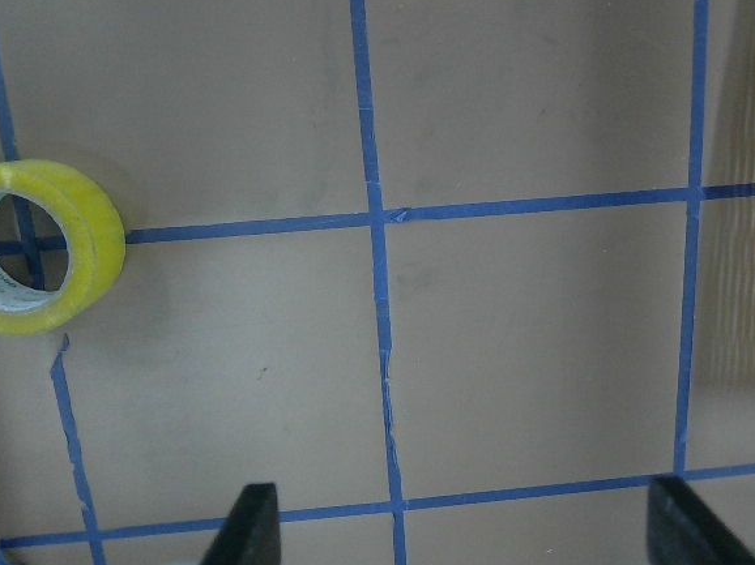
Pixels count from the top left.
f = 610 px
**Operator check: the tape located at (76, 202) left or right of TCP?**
Easy: left.

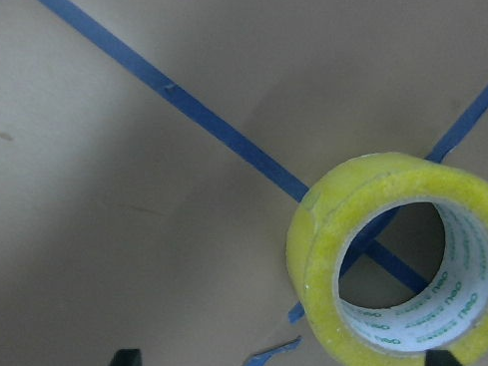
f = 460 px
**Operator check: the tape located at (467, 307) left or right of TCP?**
Easy: right.

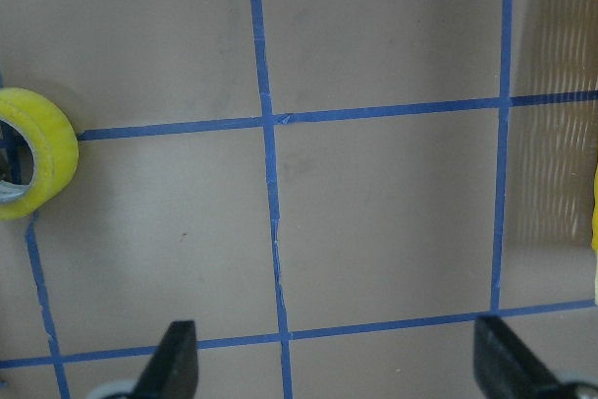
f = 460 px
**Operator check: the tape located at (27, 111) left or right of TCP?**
Easy: left.

